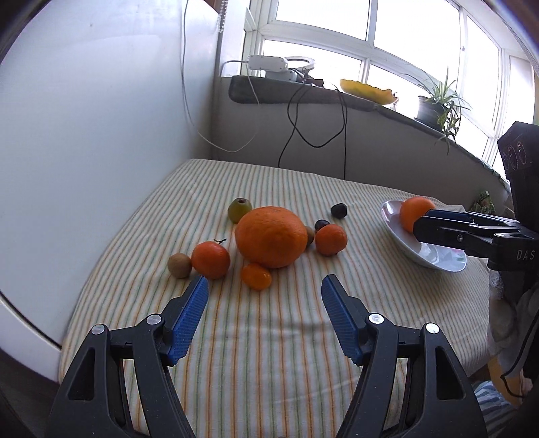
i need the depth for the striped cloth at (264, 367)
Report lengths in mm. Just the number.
132
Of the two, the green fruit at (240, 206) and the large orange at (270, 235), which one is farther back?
green fruit
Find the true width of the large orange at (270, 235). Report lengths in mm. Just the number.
70
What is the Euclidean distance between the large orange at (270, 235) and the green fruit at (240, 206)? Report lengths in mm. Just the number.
91
